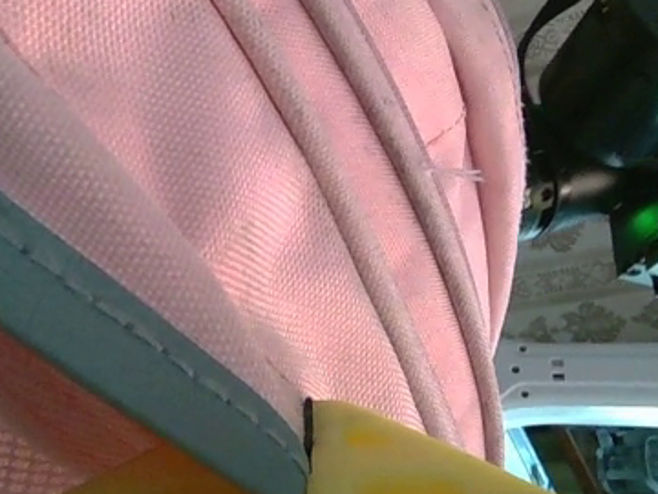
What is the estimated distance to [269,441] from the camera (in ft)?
0.226

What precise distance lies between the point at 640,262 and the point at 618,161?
53mm

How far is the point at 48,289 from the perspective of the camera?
64 millimetres

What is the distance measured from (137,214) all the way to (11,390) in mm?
28

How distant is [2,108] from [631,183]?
0.902 feet

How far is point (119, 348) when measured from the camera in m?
0.065

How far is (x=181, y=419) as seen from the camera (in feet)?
0.217

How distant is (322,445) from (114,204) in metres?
0.036

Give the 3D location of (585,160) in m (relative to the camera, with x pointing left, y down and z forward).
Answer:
(-0.102, -0.035, 0.287)

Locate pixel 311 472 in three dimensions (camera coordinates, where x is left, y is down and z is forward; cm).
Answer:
(0.2, 2.2, 7.3)

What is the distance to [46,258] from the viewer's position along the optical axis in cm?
6.5

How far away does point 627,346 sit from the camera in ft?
1.719

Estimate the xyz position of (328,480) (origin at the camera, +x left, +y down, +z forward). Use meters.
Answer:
(0.000, 0.023, 0.072)

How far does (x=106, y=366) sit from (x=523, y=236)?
263mm

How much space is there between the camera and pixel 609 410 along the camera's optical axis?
0.505 m

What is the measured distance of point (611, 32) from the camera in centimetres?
24.4

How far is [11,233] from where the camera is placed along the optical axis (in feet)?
0.209

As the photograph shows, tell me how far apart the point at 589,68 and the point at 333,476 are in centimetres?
22.2
